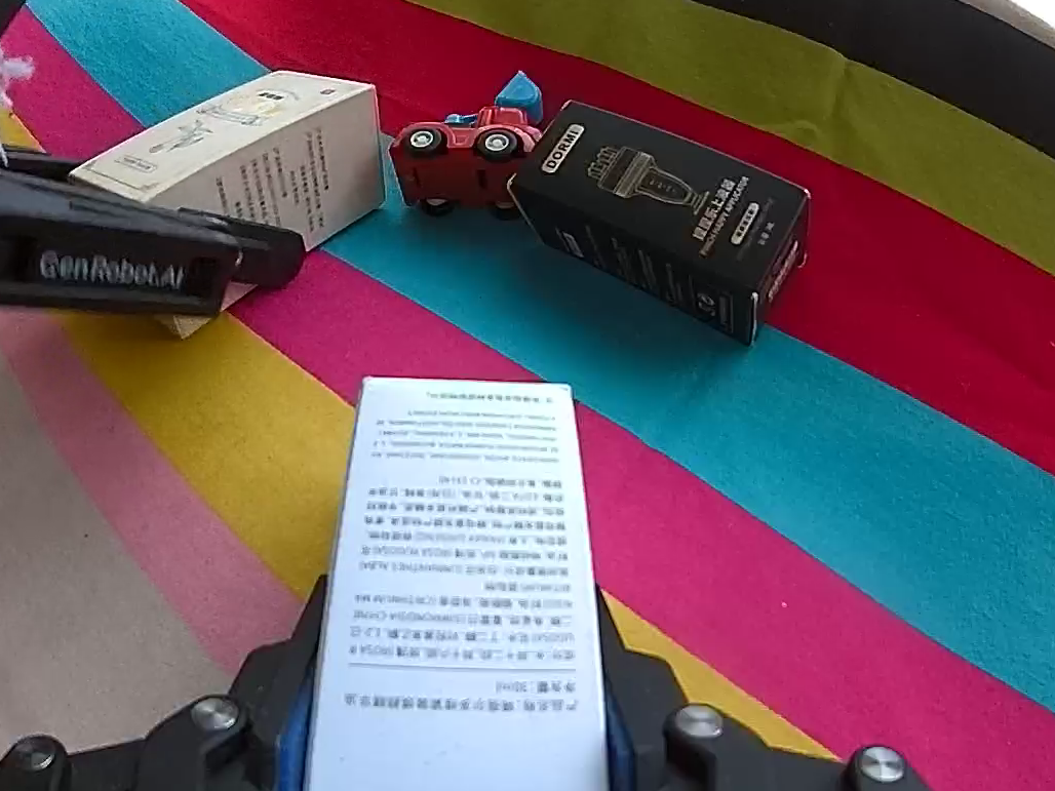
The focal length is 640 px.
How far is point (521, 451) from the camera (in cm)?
11.0
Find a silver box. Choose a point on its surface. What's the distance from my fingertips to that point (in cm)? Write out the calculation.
Where the fingertips would meet: at (463, 624), depth ≈ 12.9 cm
Silver box: at (464, 610), depth ≈ 9.2 cm
Forward = object depth - fingertip depth = 9.2 - 12.9 = -3.7 cm
Right of the fingertips ≈ 0.0 cm
Down from the fingertips ≈ -1.2 cm
Straight-line distance = sqrt(forward^2 + right^2 + down^2) = sqrt((-3.7)^2 + 0.0^2 + (-1.2)^2) = 3.9 cm
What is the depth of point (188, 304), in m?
0.134
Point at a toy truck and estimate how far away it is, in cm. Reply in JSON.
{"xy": [469, 144], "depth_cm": 19.6}
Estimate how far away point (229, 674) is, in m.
0.120
